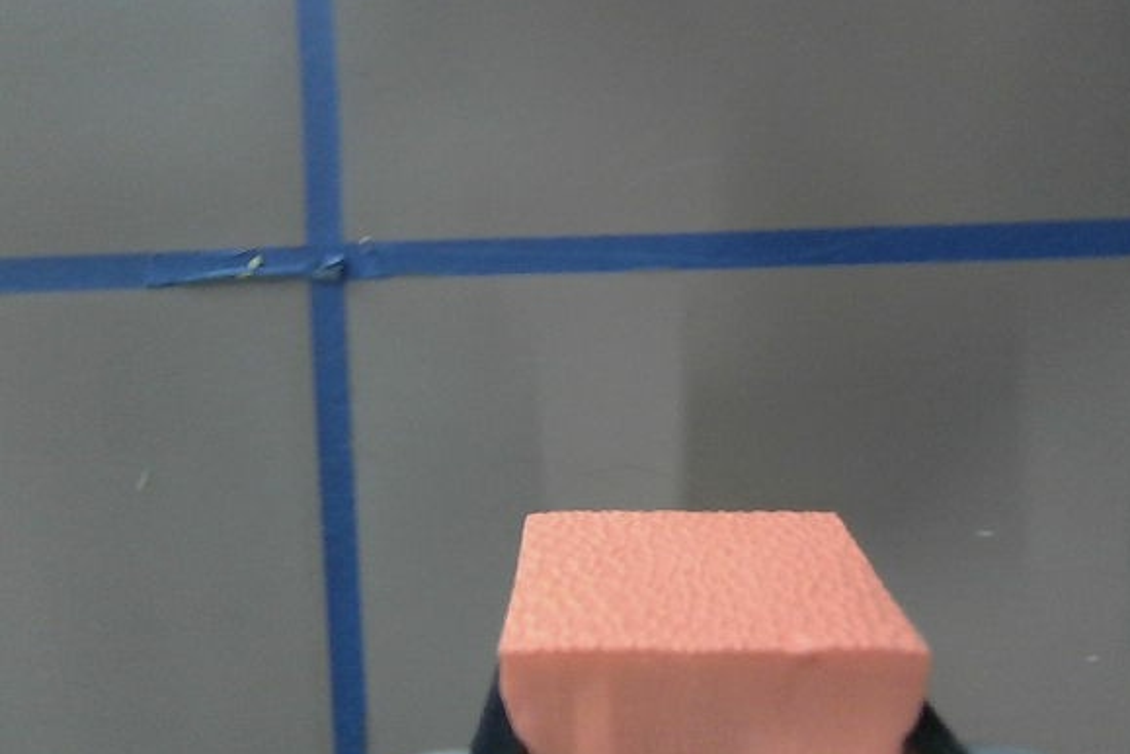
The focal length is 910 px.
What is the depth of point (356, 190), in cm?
24.3
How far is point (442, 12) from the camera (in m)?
0.239
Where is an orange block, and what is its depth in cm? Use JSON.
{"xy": [713, 672], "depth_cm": 12.3}
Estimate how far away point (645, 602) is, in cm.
13.4
